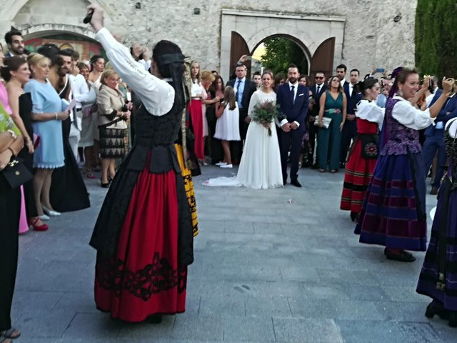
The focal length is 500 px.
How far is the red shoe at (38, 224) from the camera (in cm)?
537.9
